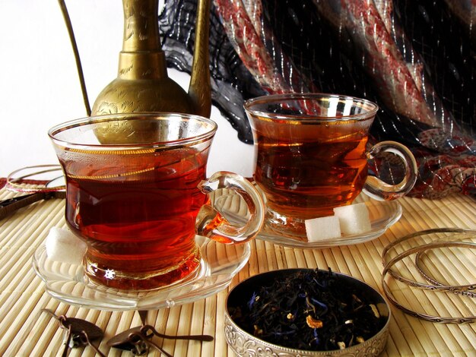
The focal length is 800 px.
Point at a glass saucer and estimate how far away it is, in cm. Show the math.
Pixel: (124, 300)
Edges: (45, 289), (242, 266)
Size in pixels = sqrt((242 - 45)^2 + (289 - 266)^2) = 198 px
Real size ≈ 10.4 cm
Depth = focal length * real size / size in pixels = 800 * 10.4 / 198 = 42.0 cm
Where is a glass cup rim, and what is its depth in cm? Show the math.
Pixel: (131, 116)
Edges: (48, 133), (217, 128)
Size in pixels = sqrt((217 - 48)^2 + (133 - 128)^2) = 169 px
Real size ≈ 9.1 cm
Depth = focal length * real size / size in pixels = 800 * 9.1 / 169 = 43.1 cm
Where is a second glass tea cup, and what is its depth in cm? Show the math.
Pixel: (317, 156)
Edges: (255, 145), (416, 172)
Size in pixels = sqrt((416 - 255)^2 + (172 - 145)^2) = 163 px
Real size ≈ 10.2 cm
Depth = focal length * real size / size in pixels = 800 * 10.2 / 163 = 50.1 cm
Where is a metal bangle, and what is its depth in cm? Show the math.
Pixel: (27, 174)
Edges: (7, 181), (62, 175)
Size in pixels = sqrt((62 - 7)^2 + (181 - 175)^2) = 55 px
Real size ≈ 4.3 cm
Depth = focal length * real size / size in pixels = 800 * 4.3 / 55 = 62.5 cm
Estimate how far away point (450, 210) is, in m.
0.565
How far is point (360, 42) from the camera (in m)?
0.697
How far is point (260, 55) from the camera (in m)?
0.677
